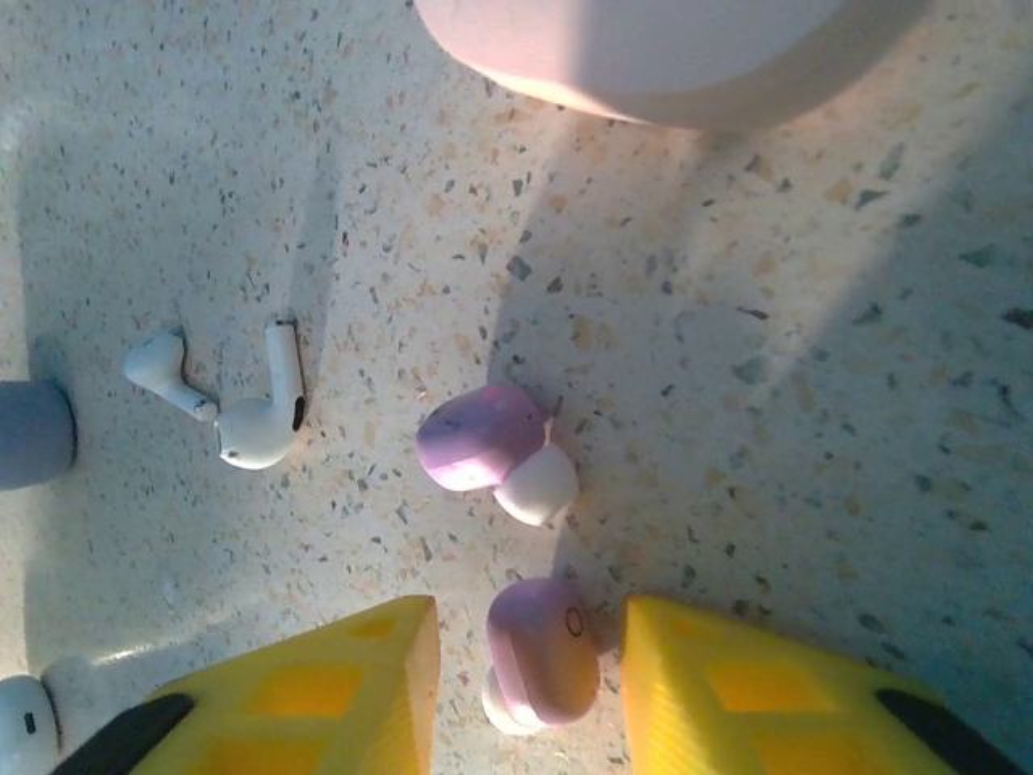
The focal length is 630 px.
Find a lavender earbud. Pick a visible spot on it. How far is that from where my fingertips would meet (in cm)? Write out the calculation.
Where the fingertips would meet: at (528, 628), depth ≈ 9.3 cm
Lavender earbud: at (486, 436), depth ≈ 9.2 cm
Forward = object depth - fingertip depth = 9.2 - 9.3 = -0.1 cm
Right of the fingertips ≈ -0.6 cm
Down from the fingertips ≈ -2.8 cm
Total distance = √(forward² + right² + down²) = √((-0.1)² + (-0.6)² + (-2.8)²) = 2.9 cm
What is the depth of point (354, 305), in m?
0.127
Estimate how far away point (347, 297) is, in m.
0.128
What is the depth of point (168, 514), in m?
0.191
